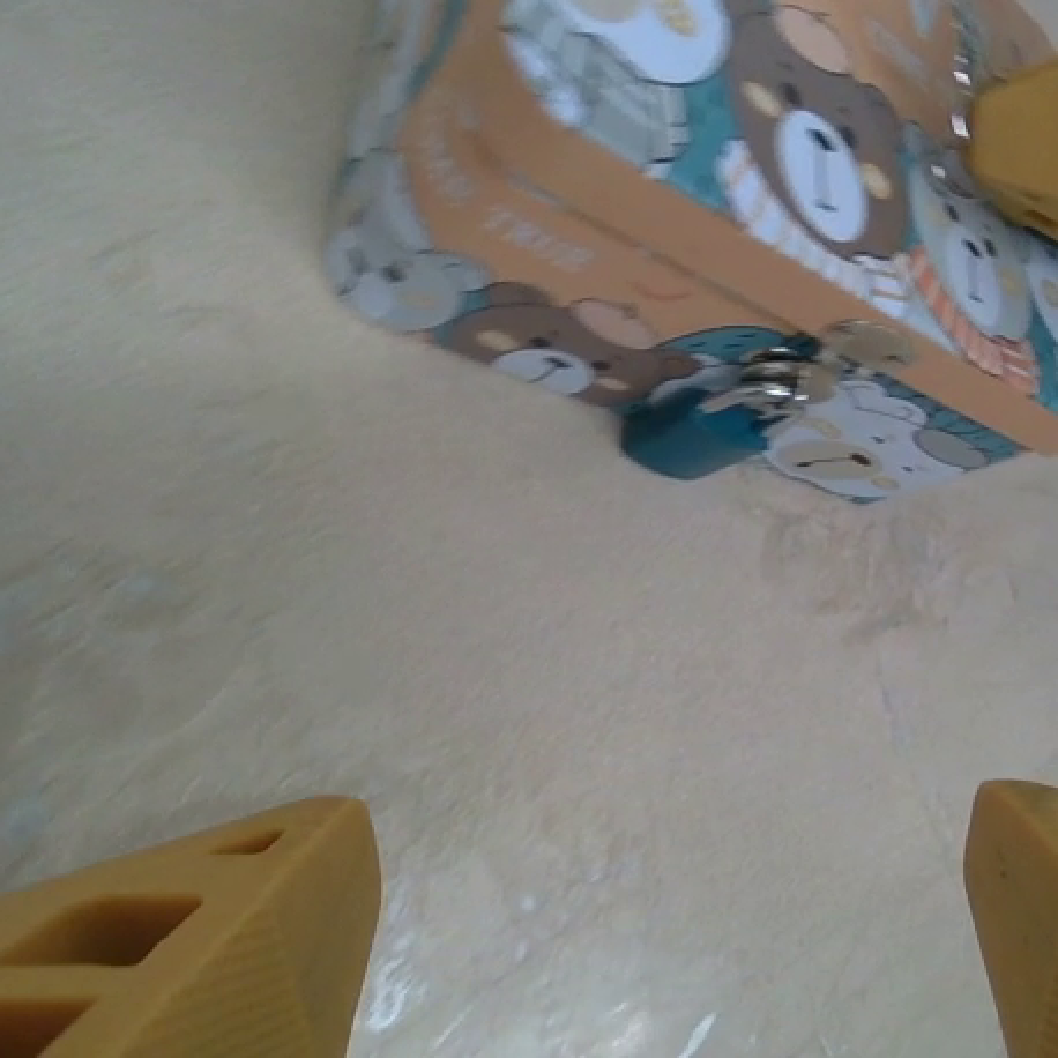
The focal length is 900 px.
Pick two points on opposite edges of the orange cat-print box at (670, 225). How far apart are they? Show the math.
Physical size ≈ 14.6 cm
Edges: (333, 225), (1010, 225)
Size in the image = 1010 − 333 = 677 px
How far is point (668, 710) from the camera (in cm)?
20.0
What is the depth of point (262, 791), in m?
0.144
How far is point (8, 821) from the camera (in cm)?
12.2
